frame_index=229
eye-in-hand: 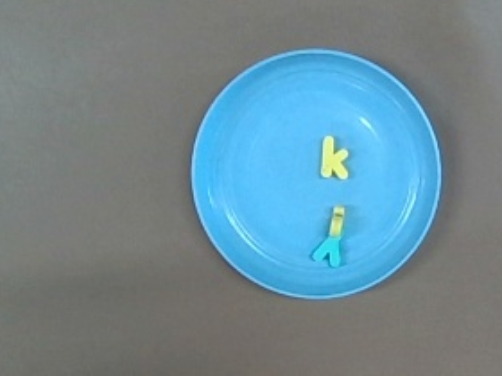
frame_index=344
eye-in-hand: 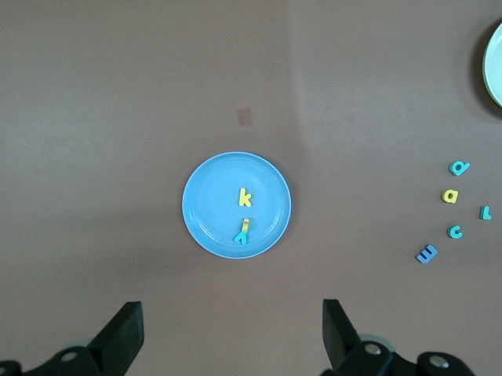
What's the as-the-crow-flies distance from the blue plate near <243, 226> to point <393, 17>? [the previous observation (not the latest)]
About 20.8 cm
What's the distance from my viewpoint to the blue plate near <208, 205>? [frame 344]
About 57.2 cm
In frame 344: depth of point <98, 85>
About 55.2 cm
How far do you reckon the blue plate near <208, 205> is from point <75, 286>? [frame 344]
About 31.1 cm
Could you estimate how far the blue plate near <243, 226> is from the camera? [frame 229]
About 58.0 cm
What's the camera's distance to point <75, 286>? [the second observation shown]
About 59.1 cm
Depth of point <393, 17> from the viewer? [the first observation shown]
About 55.3 cm
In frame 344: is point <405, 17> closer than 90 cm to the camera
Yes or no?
Yes
